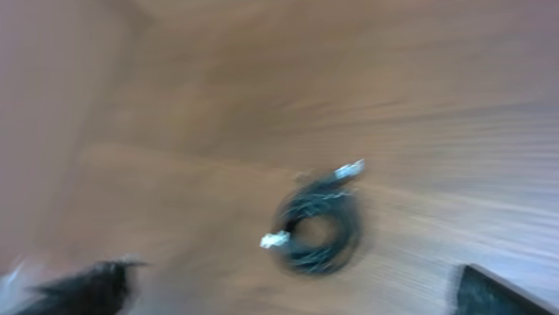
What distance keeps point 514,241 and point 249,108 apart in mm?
445

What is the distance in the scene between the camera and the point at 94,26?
930mm

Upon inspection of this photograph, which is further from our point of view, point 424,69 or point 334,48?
point 334,48

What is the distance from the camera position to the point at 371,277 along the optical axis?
1.282 feet

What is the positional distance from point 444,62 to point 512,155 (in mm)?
151

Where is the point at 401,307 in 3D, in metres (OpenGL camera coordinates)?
(0.130, -0.159, -0.362)

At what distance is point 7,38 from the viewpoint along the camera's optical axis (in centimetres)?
79.8

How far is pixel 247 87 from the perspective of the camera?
64.9cm

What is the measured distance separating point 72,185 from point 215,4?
592mm

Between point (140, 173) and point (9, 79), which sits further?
point (9, 79)

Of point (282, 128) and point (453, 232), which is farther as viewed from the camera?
point (282, 128)

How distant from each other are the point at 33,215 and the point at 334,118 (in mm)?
812

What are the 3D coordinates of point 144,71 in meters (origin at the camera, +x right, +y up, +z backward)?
(-0.359, 0.227, -0.926)

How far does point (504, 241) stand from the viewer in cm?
32.8

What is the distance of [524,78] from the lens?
0.371m

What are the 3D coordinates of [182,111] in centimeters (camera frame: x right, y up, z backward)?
(-20.8, 9.9, -74.8)

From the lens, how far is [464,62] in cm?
41.9

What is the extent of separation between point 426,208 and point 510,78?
0.177m

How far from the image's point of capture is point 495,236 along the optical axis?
335 millimetres

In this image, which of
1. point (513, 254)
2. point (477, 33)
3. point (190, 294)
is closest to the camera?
point (513, 254)

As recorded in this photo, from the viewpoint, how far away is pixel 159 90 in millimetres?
836

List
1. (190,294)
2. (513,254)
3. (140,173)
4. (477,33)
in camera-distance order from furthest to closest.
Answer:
(140,173) > (190,294) > (477,33) > (513,254)

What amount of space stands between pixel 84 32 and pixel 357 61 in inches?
30.12
